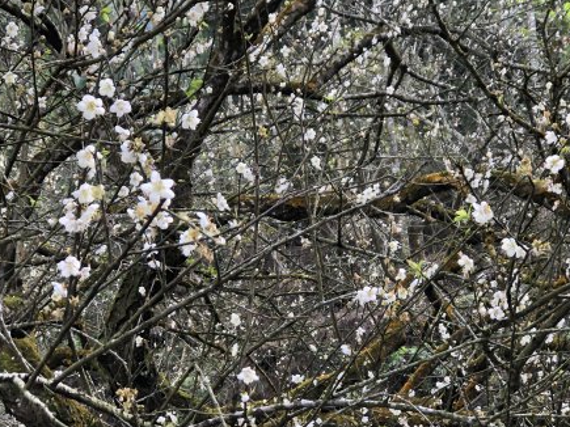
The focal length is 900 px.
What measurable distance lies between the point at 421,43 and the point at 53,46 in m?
7.27

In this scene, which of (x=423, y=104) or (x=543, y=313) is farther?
(x=423, y=104)

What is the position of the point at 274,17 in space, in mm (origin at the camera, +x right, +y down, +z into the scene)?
(-46, -866, 4006)

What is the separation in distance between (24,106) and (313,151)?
145 centimetres

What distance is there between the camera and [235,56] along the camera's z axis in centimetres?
424

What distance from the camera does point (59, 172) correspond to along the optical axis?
27.3 feet

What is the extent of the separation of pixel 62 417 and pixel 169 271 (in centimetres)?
97

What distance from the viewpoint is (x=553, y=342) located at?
4.87m

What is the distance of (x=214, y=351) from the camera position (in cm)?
583

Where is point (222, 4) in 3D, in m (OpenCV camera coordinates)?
(-0.27, -0.89, 3.85)

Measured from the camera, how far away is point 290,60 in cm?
737

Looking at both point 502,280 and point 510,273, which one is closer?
point 510,273

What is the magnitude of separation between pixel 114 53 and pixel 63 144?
1021 mm

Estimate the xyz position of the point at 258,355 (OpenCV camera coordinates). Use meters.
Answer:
(-0.17, 0.91, 5.74)

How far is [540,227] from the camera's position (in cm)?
682

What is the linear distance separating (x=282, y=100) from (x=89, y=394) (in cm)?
335

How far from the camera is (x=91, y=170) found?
243 cm

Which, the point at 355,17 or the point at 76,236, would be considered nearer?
the point at 76,236

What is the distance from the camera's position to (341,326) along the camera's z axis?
6520 millimetres

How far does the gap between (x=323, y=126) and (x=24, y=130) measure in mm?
1951

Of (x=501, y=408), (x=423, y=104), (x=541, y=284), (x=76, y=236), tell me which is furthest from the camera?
(x=423, y=104)

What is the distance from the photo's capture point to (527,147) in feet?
21.6

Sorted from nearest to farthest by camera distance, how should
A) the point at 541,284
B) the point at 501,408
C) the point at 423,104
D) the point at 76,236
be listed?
the point at 76,236, the point at 501,408, the point at 541,284, the point at 423,104
